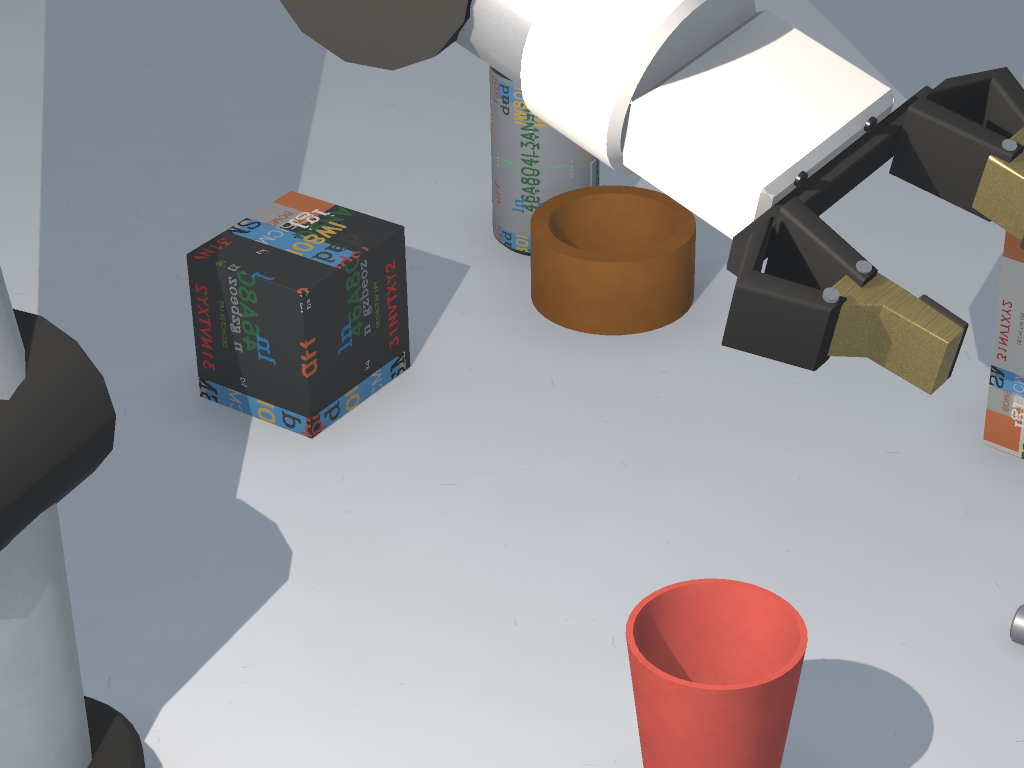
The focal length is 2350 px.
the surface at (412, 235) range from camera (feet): 4.8
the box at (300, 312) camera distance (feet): 4.0
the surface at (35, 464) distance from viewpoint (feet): 2.9
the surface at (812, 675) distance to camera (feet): 3.6
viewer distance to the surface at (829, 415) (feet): 4.2
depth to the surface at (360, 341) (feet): 4.2
